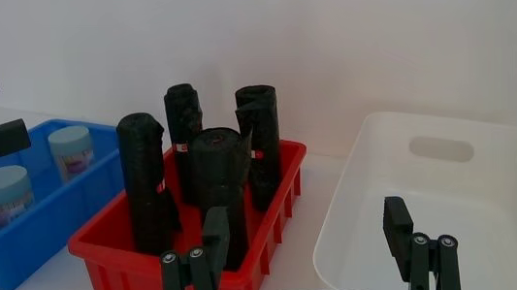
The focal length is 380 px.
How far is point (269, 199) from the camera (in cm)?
47.3
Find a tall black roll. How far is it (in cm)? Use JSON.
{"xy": [140, 132], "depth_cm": 35.8}
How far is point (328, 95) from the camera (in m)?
0.587
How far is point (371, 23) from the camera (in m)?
0.528
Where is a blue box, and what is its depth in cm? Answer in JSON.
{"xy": [25, 243], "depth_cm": 38.5}
